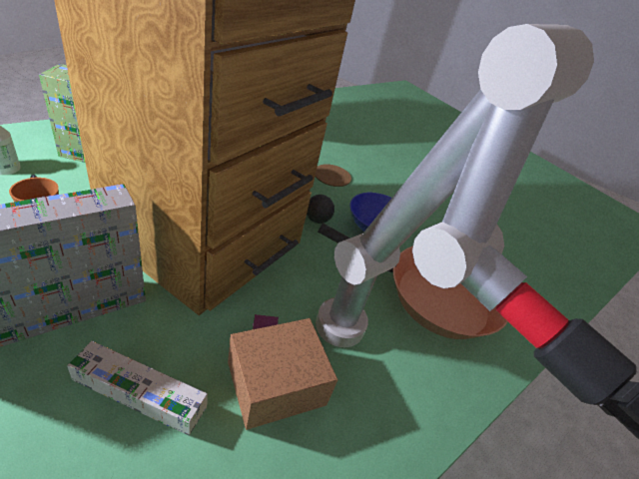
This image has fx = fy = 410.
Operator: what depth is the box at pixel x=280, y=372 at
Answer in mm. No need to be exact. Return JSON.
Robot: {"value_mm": 568}
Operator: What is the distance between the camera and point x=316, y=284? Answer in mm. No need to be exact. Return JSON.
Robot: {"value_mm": 808}
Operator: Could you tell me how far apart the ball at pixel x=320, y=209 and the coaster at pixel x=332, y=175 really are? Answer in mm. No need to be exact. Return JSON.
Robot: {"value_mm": 238}
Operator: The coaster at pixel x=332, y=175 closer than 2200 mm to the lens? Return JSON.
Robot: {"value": true}
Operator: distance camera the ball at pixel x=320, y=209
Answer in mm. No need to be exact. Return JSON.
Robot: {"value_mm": 908}
